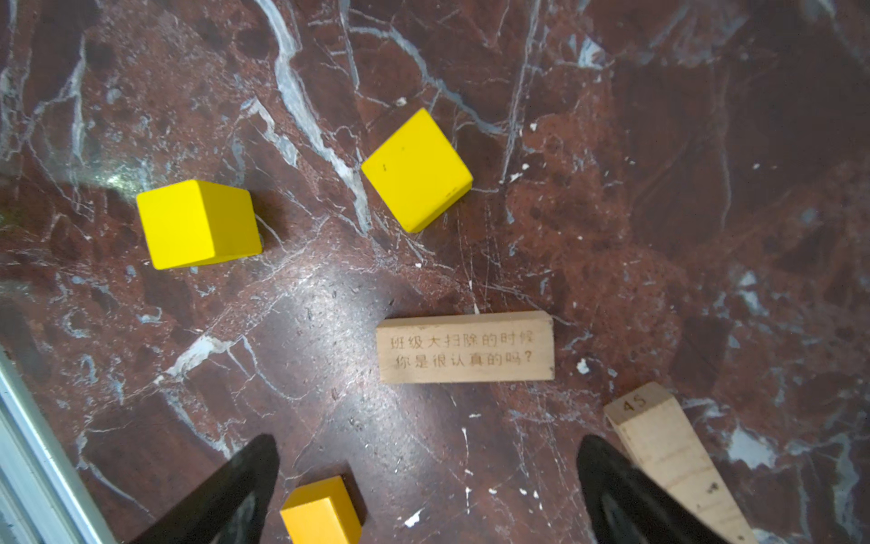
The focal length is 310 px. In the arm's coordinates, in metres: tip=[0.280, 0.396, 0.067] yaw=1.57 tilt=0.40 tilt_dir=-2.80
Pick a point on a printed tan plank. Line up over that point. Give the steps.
Printed tan plank: at (465, 347)
Spot straight below the gripper: (433, 387)
Gap right in the image ≈ 0.014 m
Gap up in the image ≈ 0.018 m
Image right, in the arm's axes = (cos(yaw), sin(yaw)) = (cos(1.57), sin(1.57)) = (0.001, 1.000)
Image up, in the arm's axes = (-sin(yaw), cos(yaw)) = (-1.000, 0.001)
Move = gap right * image right + gap up * image up = 0.014 * (0.001, 1.000) + 0.018 * (-1.000, 0.001) = (-0.018, 0.014) m
New position = tip + move = (0.280, 0.396) + (-0.018, 0.014) = (0.262, 0.410) m
Distance to move = sqrt((-0.018)^2 + 0.014^2) = 0.023 m
Lined up before the move (within 0.02 m)? 0.023 >= 0.02, so no
